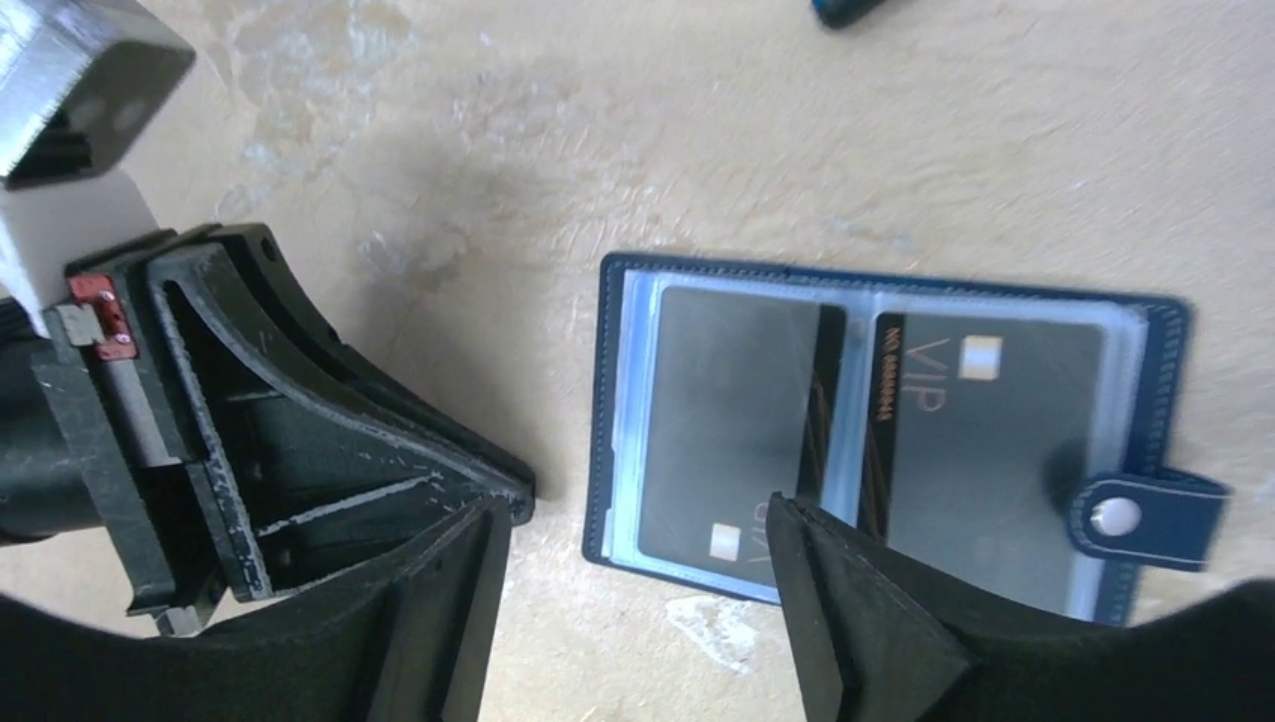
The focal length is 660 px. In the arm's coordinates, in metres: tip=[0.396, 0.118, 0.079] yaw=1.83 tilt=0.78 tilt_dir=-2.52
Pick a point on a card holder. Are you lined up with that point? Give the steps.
Card holder: pixel (949, 406)
Going straight down, the gripper lands at: (707, 434)
Error right in the image ≈ 0.070 m
Error up in the image ≈ 0.013 m
Image right, in the arm's axes = (cos(yaw), sin(yaw)) = (cos(1.83), sin(1.83)) = (-0.256, 0.967)
Image up, in the arm's axes = (-sin(yaw), cos(yaw)) = (-0.967, -0.256)
Move = error right · image right + error up · image up = 0.070 · (-0.256, 0.967) + 0.013 · (-0.967, -0.256) = (-0.030, 0.064) m
New position = tip + move = (0.396, 0.118) + (-0.030, 0.064) = (0.366, 0.182) m
Distance to move = √((-0.030)² + 0.064²) = 0.071 m
Lined up (within 0.02 m)? 0.071 ≥ 0.02, so no
